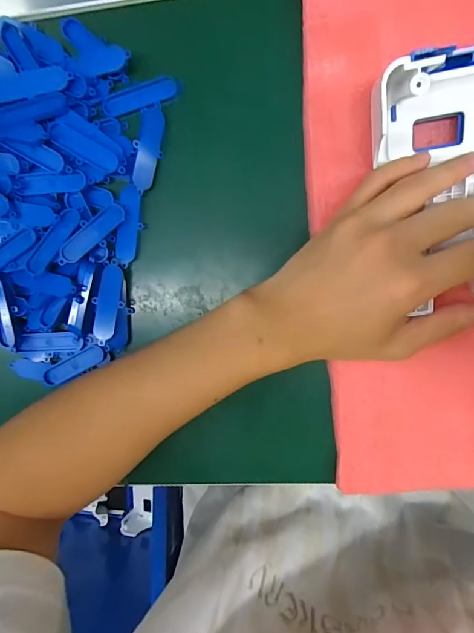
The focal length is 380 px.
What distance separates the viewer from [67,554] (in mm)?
807

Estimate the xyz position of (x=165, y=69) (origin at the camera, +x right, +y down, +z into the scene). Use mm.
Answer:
(-47, -165, 255)

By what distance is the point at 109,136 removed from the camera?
0.253 metres

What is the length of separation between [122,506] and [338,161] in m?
0.791

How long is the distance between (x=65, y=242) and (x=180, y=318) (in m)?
0.093

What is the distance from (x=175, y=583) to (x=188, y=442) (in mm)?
92

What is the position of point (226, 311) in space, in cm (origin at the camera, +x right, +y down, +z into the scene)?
(-0.6, -0.3, 23.5)

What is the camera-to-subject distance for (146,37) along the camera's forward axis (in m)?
0.253

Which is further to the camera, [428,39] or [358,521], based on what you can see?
[358,521]

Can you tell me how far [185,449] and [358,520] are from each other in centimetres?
17.0

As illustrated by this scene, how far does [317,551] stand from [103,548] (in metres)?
0.663

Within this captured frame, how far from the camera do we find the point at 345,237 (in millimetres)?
201

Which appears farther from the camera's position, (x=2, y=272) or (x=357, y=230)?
(x=2, y=272)

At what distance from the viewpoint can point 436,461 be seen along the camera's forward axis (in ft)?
0.864

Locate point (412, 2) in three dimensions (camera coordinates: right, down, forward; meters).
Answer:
(0.103, -0.185, 0.226)

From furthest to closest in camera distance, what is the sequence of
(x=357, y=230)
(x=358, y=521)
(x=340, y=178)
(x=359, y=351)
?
1. (x=358, y=521)
2. (x=340, y=178)
3. (x=359, y=351)
4. (x=357, y=230)

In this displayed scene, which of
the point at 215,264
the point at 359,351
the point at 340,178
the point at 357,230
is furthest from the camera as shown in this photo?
the point at 215,264

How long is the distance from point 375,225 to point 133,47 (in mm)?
201

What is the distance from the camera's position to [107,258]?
0.268 metres

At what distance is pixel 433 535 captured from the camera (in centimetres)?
34.6

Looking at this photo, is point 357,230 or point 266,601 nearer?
point 357,230

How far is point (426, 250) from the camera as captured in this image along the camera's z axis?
0.192 m

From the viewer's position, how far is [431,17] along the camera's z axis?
227 mm
